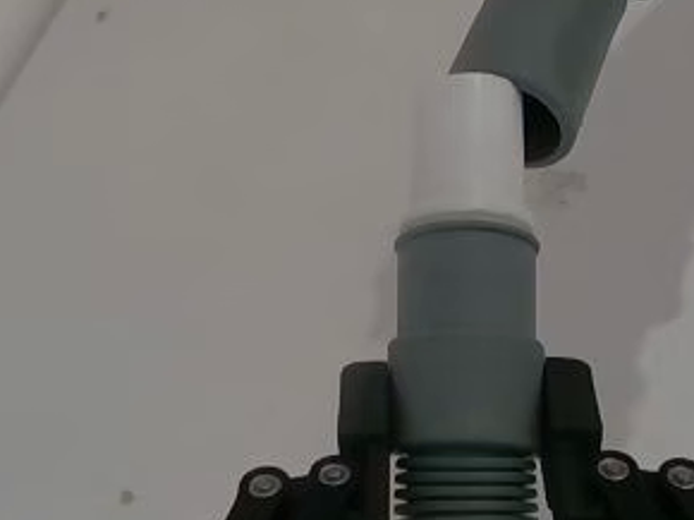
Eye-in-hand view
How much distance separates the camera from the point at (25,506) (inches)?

About 13.3 in from the camera.

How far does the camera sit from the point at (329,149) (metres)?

Looks like 0.388 m.

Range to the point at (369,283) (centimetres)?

Roughly 33.7 cm.

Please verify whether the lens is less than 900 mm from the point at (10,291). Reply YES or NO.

YES

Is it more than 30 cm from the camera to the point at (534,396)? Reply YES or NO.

NO

